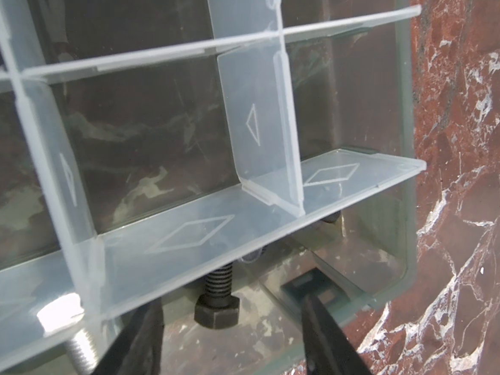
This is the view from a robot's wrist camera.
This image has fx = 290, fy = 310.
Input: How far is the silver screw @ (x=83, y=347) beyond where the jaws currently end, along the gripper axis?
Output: About 1.0 centimetres along the axis.
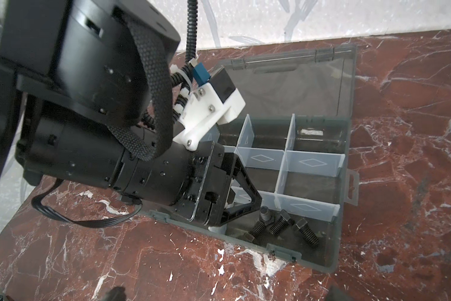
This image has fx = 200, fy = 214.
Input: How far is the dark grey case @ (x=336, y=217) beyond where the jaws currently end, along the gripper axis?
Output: About 13.3 centimetres along the axis.
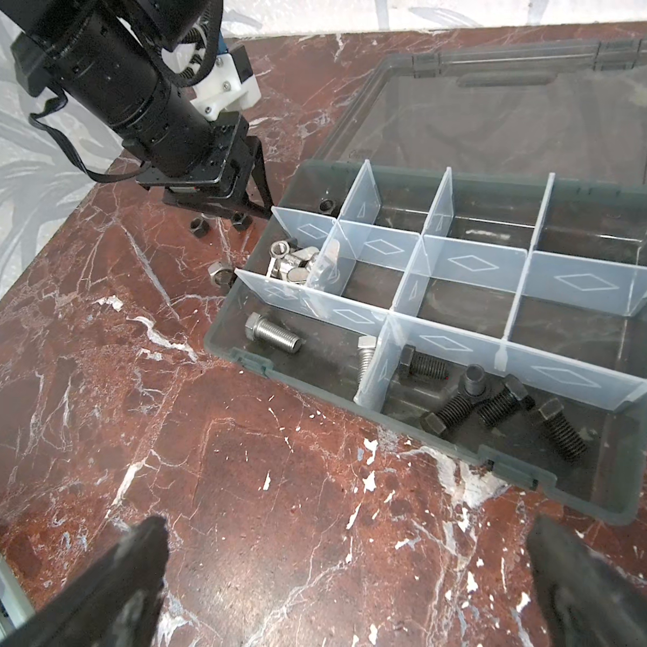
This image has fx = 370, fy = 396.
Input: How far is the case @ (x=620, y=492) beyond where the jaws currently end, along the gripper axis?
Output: About 6.9 centimetres along the axis.
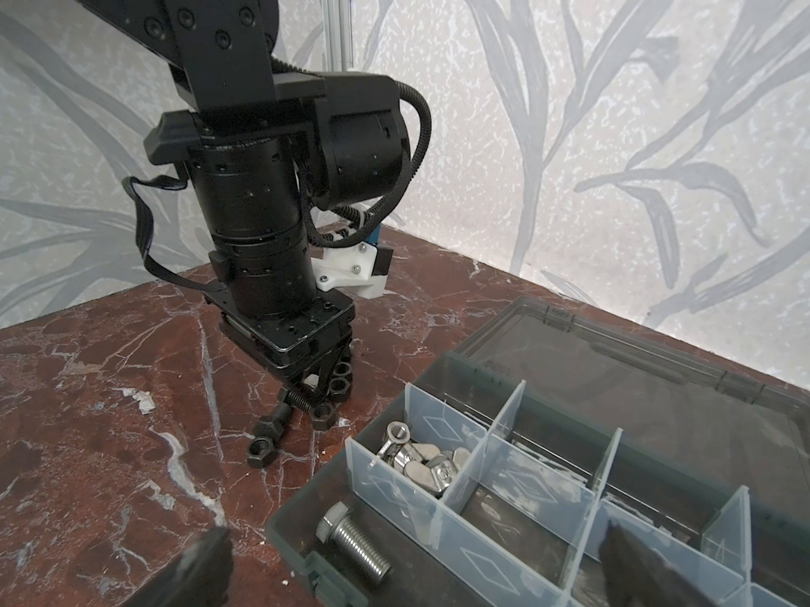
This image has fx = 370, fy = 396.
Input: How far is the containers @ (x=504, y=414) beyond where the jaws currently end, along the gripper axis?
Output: About 15.9 centimetres along the axis.
